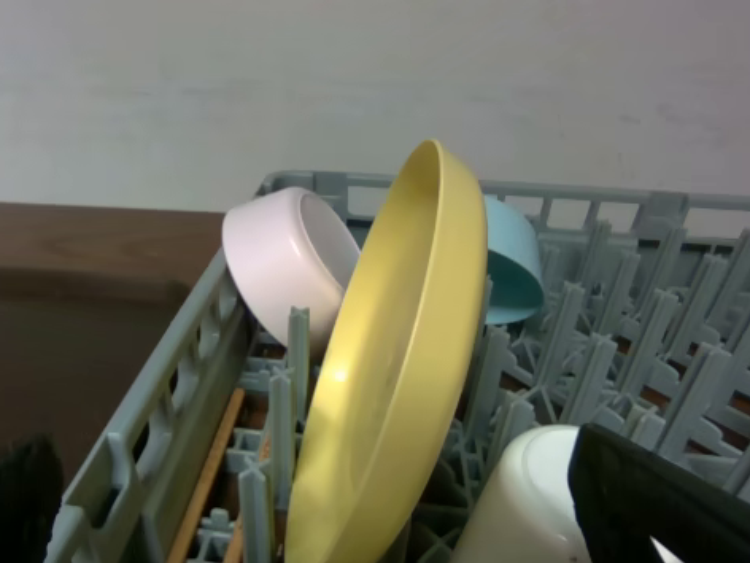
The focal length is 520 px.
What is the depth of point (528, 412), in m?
0.222
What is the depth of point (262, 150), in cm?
58.1
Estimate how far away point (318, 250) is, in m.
0.318
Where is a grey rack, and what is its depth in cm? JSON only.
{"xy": [668, 371], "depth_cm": 35.6}
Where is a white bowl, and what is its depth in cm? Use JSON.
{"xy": [289, 247], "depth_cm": 31.0}
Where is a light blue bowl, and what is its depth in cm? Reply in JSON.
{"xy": [512, 285], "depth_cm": 35.0}
